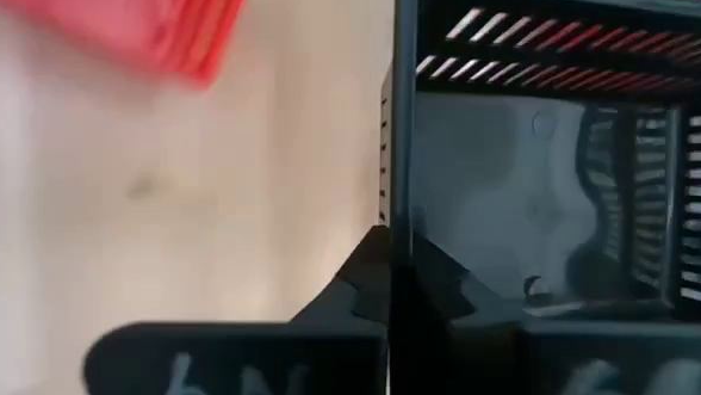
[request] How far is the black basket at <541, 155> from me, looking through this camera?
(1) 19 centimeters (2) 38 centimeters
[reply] 1
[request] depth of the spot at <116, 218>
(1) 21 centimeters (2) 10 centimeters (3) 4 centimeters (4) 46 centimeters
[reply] 1
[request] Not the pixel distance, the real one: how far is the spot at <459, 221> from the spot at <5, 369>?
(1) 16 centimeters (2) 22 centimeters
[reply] 2
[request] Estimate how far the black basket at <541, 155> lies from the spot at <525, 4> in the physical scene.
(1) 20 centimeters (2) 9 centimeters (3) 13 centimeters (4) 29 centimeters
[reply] 2
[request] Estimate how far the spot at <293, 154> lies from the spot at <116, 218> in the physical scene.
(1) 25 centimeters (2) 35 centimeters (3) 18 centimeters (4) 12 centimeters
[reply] 4
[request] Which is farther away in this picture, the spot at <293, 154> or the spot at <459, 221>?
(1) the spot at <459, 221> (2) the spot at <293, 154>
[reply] 2
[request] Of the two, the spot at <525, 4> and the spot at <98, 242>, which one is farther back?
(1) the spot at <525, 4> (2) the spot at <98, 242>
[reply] 2
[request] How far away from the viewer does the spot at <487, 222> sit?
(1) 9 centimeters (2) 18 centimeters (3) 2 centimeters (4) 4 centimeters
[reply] 2
